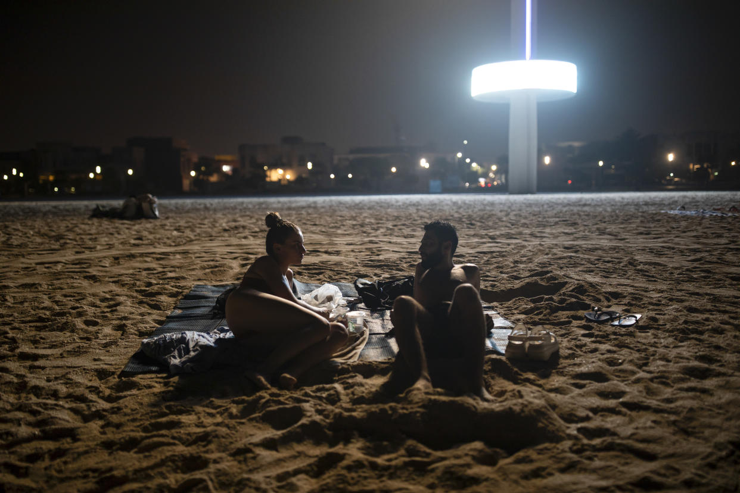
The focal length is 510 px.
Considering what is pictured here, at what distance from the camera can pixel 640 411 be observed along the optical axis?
2.65 m

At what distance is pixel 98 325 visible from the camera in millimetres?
4316

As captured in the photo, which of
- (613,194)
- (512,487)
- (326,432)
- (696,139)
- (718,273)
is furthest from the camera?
(696,139)

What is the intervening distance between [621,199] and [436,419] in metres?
22.2

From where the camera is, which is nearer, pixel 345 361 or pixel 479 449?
pixel 479 449

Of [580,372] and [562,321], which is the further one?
[562,321]

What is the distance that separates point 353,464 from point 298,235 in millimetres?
1563

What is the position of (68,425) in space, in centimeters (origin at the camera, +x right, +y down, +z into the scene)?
(-155, 92, 263)

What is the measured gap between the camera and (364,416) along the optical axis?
2594mm

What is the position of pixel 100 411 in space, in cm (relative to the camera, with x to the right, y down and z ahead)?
(-148, 90, 279)

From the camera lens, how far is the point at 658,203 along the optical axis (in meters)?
18.5

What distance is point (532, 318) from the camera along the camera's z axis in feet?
14.6

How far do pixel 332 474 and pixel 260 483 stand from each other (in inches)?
11.8

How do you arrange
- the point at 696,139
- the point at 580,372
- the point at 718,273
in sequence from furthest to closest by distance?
the point at 696,139, the point at 718,273, the point at 580,372

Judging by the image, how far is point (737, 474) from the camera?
2094 mm

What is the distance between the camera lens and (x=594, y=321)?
4.20 meters

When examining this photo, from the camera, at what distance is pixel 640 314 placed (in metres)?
4.32

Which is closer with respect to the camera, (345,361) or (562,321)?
(345,361)

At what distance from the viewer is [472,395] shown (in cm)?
269

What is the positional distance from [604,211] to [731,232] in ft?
20.2

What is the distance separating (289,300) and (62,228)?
34.4 ft

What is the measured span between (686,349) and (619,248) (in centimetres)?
458

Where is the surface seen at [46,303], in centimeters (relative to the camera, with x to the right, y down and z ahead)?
(-317, 56, 500)
